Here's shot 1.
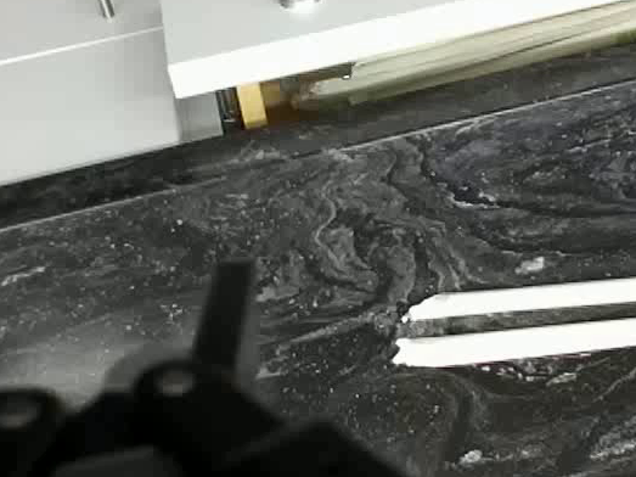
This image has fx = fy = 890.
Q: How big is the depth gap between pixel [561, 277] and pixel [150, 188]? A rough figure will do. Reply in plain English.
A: The camera's distance to pixel [561, 277] is greater than its distance to pixel [150, 188] by 0.08 m.
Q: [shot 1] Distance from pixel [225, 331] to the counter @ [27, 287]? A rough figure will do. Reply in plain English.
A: The counter @ [27, 287] and pixel [225, 331] are 0.34 m apart.
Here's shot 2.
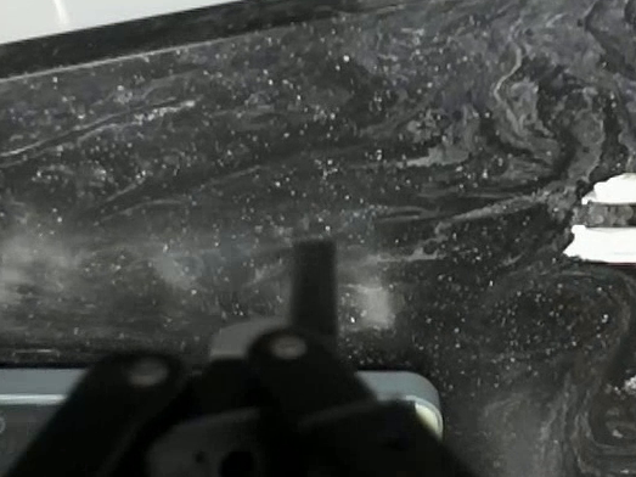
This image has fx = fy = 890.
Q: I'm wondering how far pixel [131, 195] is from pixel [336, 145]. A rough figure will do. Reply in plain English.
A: The Euclidean distance from pixel [336, 145] to pixel [131, 195] measures 0.10 m.
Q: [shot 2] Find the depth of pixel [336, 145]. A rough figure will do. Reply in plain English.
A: The camera sees pixel [336, 145] at a depth of 0.41 m.
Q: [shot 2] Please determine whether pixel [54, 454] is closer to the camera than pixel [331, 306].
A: yep
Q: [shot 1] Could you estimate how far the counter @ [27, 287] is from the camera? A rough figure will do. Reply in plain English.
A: The counter @ [27, 287] lies at roughly 0.44 m from the camera.
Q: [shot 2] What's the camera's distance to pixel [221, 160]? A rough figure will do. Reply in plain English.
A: The distance between the lens and pixel [221, 160] is 0.41 m.
